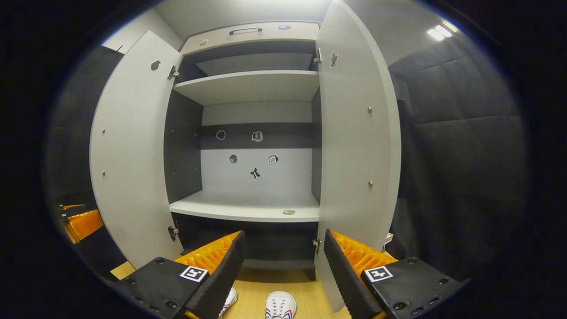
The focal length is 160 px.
The white shoe cabinet at 245,88 is at a depth of 0.494 meters.
Measured in 3D, the distance from the white shoe cabinet at 245,88 to the surface at 371,158 is 0.497 meters.
For the surface at 202,191 versus the surface at 291,211, closer to the camera is the surface at 291,211.
Of the surface at 266,156 and the surface at 266,52, nearest the camera position is the surface at 266,52.
Looking through the camera, the surface at 242,61 is about 0.519 meters away.
Taking depth into account, the surface at 242,61 and the surface at 291,211 are 0.656 meters apart.
Relative to the camera, the surface at 291,160 sits at a depth of 0.659 meters.
